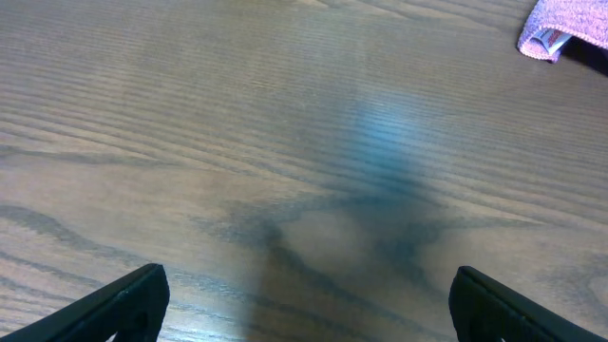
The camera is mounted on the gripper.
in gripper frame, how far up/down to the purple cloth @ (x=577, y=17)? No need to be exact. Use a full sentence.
The up/down offset of the purple cloth @ (x=577, y=17) from the tool axis, in gripper coordinates, is 8 centimetres up.
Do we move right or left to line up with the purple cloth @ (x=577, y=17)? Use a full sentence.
With respect to the fingers, the purple cloth @ (x=577, y=17) is located on the right.
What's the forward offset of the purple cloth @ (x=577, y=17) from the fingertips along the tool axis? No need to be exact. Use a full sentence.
Counting only the direction the gripper points, the purple cloth @ (x=577, y=17) is ahead of the jaw tips by 21 centimetres.
